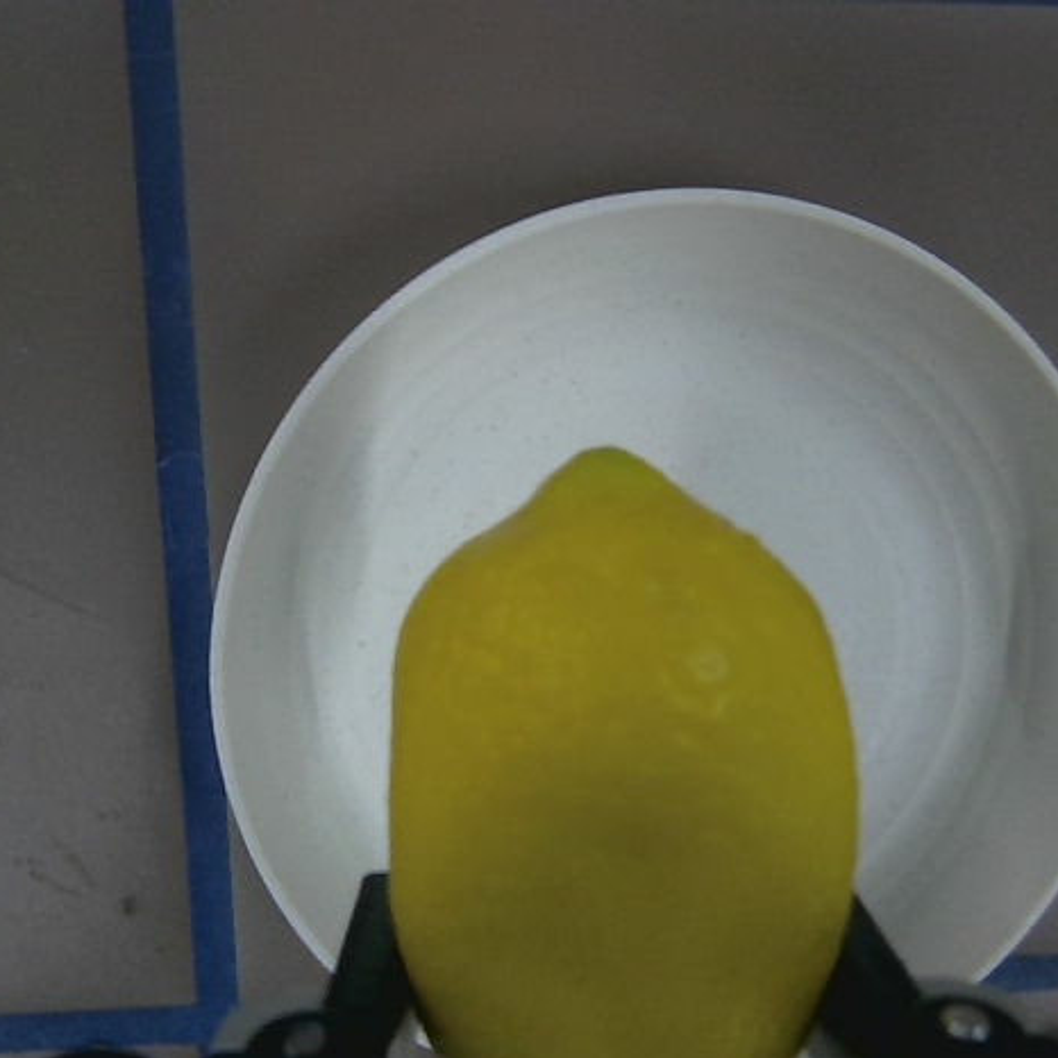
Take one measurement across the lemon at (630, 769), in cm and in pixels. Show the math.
Actual size ≈ 5.6 cm
Edge pixels: (391, 769), (854, 769)
Size in pixels = 854 − 391 = 463 px
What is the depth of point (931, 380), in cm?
23.4
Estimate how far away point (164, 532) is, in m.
0.235
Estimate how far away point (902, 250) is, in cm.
21.2
